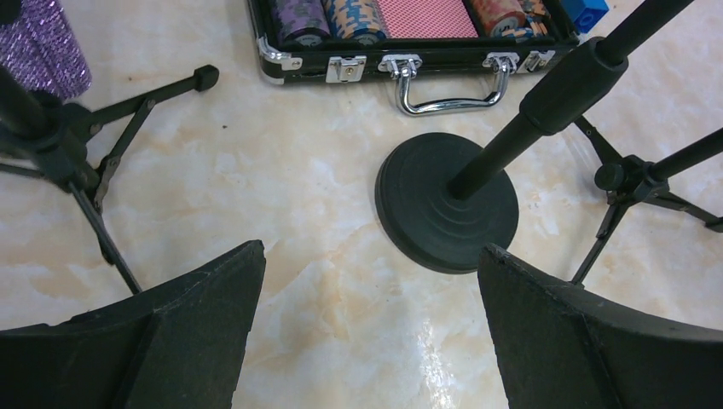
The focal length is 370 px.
Which direction, left or right, aligns the end effector with the stand located at x=49, y=128? -> Left, that's it.
Looking at this photo, what's the depth of the stand located at x=49, y=128 in cm? -> Roughly 15.8 cm.
